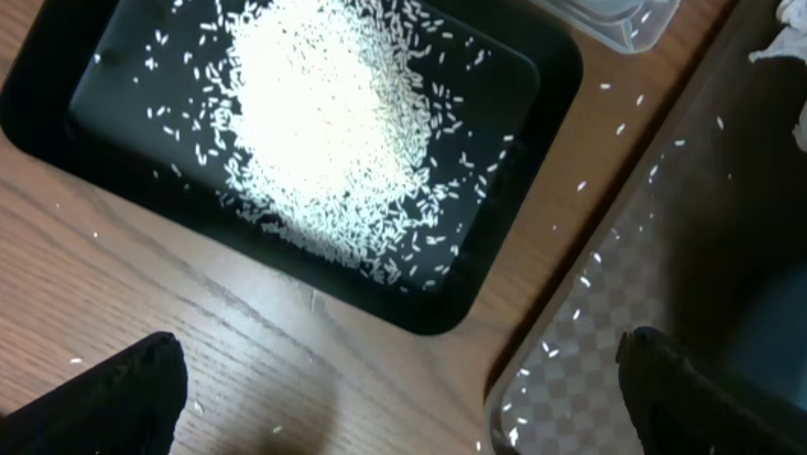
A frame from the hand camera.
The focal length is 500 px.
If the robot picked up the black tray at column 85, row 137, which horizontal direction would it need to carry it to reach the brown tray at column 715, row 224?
right
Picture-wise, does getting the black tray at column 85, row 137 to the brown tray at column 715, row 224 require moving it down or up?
down
